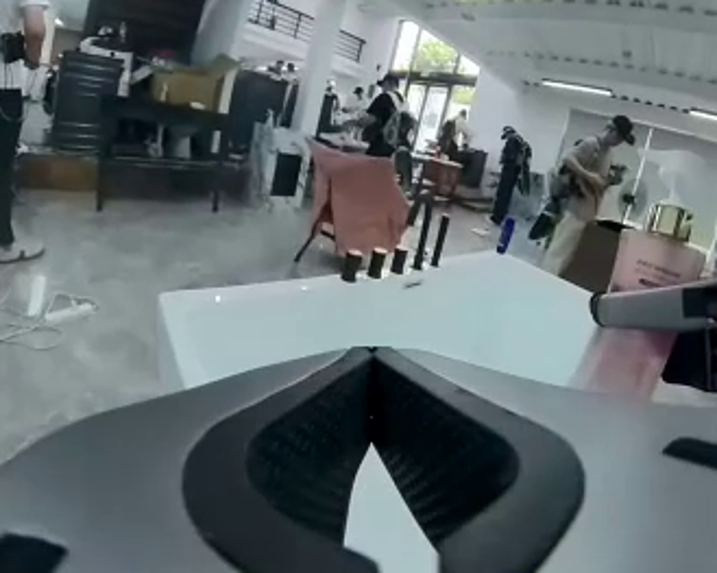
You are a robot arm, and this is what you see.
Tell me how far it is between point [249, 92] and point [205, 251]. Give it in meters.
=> ~1.965 m
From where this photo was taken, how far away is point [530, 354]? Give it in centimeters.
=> ~145.6 cm
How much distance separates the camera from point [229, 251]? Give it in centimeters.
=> ~217.5 cm
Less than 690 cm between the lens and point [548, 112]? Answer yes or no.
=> yes
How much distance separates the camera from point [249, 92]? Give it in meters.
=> ~2.918 m
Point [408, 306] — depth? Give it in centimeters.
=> ~113.7 cm
